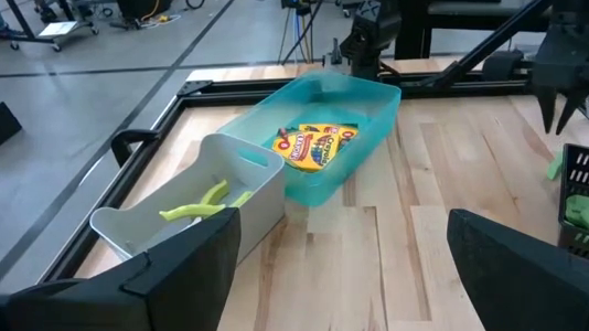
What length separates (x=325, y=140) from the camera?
544 mm

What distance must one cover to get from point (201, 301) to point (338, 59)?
2.372 feet

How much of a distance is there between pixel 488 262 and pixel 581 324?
1.03 inches

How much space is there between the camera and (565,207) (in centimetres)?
38.5

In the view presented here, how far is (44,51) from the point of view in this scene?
3637 millimetres

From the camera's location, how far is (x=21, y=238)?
5.412 ft

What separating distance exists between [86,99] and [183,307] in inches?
120.85

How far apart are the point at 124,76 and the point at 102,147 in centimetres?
103.5

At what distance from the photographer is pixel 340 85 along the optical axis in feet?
2.142

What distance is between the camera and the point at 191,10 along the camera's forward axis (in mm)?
4223

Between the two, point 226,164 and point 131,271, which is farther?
point 226,164

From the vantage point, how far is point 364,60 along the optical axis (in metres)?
0.625

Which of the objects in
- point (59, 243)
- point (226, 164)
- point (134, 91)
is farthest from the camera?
point (134, 91)

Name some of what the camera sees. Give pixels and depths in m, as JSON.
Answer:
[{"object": "grey bin", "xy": [194, 206], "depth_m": 0.438}, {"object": "green bin", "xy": [325, 139], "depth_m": 0.546}]

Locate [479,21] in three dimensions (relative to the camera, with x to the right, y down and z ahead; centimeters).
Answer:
(48.2, -37.5, 89.6)

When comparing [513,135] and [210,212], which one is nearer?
[210,212]

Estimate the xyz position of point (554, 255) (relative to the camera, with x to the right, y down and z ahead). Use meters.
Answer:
(0.054, 0.019, 0.071)

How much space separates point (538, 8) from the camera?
21.63 inches
